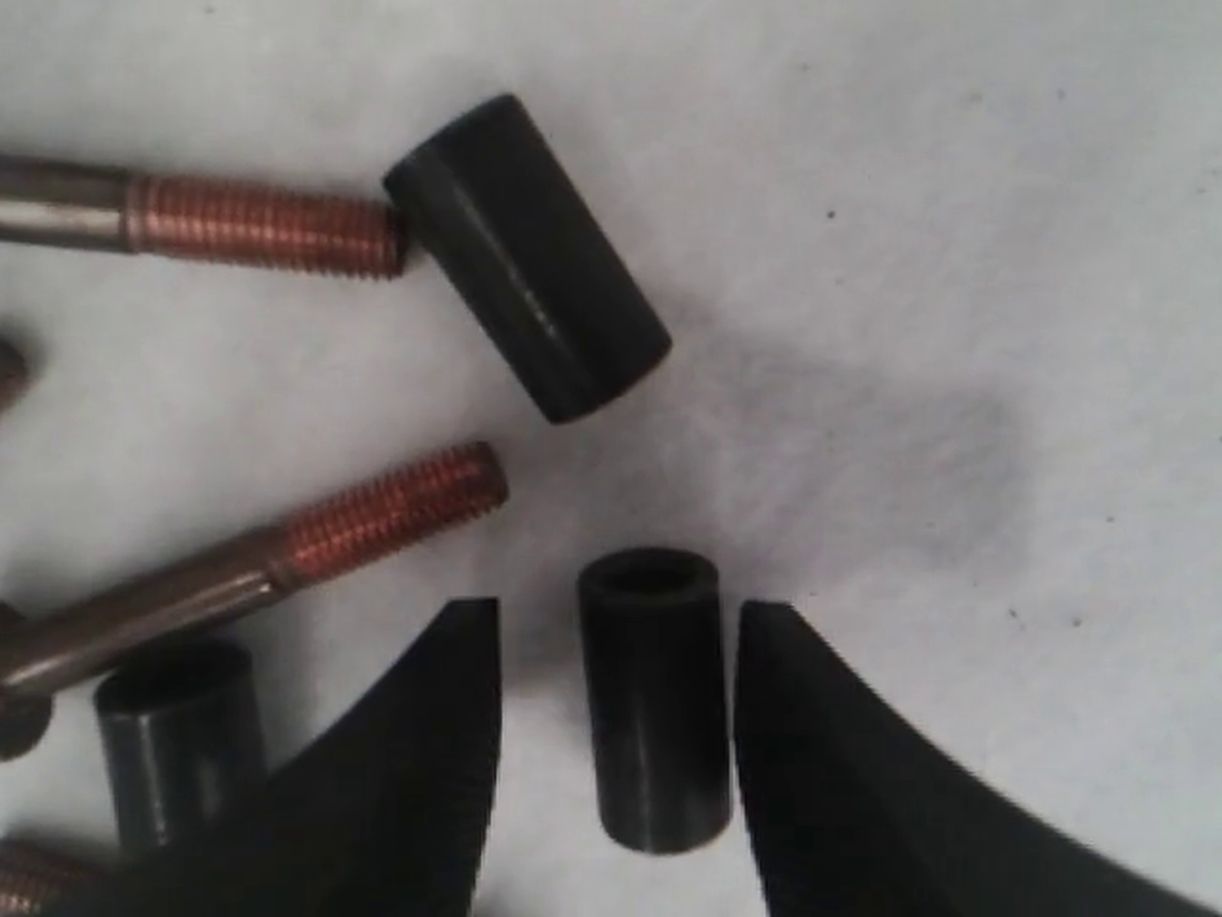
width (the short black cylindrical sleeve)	1.7 centimeters
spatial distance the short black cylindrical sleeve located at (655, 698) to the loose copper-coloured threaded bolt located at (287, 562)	4.6 centimeters
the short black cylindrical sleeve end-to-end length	3.6 centimeters
